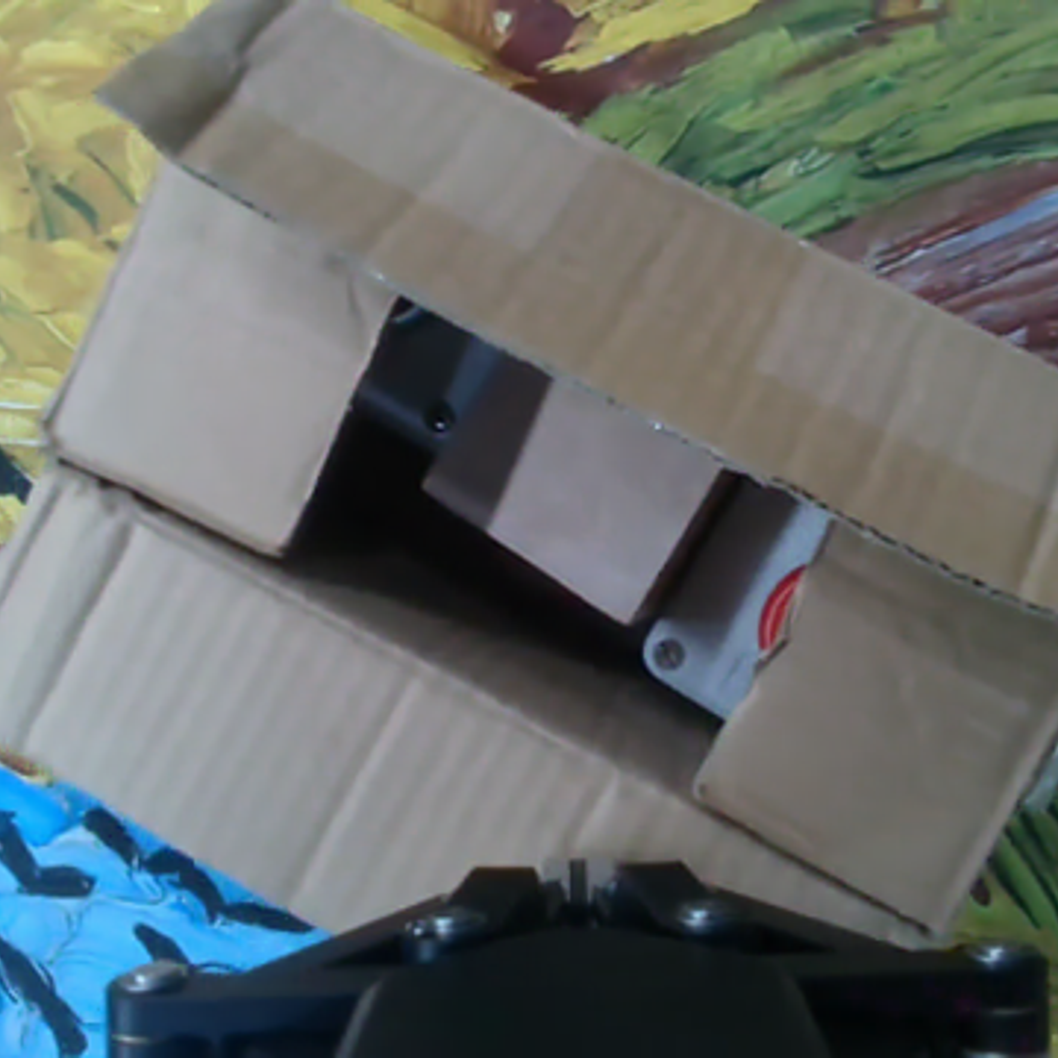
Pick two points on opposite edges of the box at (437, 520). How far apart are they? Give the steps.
Real size ≈ 20.6 cm
Edges: (87, 344), (1009, 807)
Size in pixels = √((1009 - 87)² + (807 - 344)²) = 1032 px
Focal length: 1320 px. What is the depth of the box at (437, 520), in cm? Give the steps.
Depth = focal length · real size / size in pixels = 1320 · 20.6 / 1032 = 26.3 cm
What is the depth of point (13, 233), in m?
0.421
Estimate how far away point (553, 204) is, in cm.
25.1
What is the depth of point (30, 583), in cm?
27.4
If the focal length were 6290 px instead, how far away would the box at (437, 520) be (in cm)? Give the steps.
Depth = focal length · real size / size in pixels = 6290 · 20.6 / 1032 = 125.6 cm
